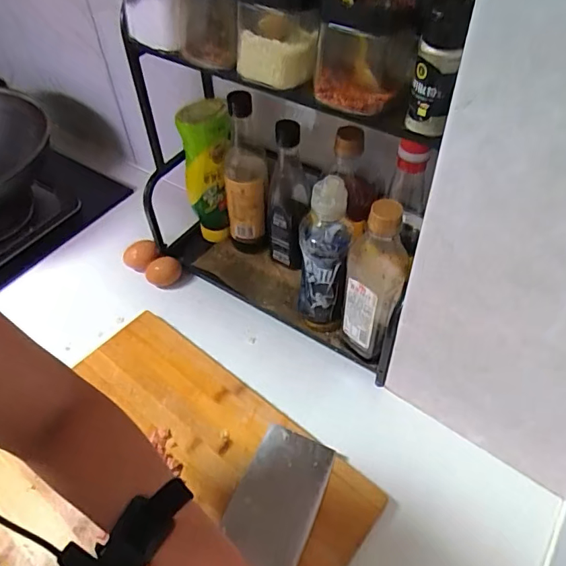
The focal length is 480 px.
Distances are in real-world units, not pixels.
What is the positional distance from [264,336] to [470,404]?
294 mm

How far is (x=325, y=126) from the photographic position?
2.010 ft

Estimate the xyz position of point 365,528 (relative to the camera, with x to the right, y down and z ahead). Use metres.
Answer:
(0.089, 0.263, 0.514)

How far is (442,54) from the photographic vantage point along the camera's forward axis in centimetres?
36.8

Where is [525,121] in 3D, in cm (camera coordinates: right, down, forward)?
(15.7, -10.4, 30.6)

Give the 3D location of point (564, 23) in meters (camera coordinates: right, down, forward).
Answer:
(0.154, -0.142, 0.258)

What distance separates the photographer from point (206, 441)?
58.7 centimetres

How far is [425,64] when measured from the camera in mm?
384

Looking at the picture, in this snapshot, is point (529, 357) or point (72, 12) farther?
point (72, 12)

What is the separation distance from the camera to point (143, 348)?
2.195ft

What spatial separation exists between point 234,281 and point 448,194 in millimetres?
421

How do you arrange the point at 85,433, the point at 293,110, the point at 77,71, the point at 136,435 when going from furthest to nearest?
the point at 77,71 → the point at 293,110 → the point at 136,435 → the point at 85,433

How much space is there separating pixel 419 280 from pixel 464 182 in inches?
4.96

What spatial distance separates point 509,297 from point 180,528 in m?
0.320

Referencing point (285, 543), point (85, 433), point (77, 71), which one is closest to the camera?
point (85, 433)

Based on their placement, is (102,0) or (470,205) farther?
(102,0)

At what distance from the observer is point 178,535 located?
0.359 metres

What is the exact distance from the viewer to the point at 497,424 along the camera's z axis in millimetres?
522

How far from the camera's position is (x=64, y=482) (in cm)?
36.5

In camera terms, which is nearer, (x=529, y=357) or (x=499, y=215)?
(x=499, y=215)

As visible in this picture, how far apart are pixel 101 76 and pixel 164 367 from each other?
52.6 cm

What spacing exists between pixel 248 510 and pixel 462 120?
0.435 m

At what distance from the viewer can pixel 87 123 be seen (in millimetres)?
965
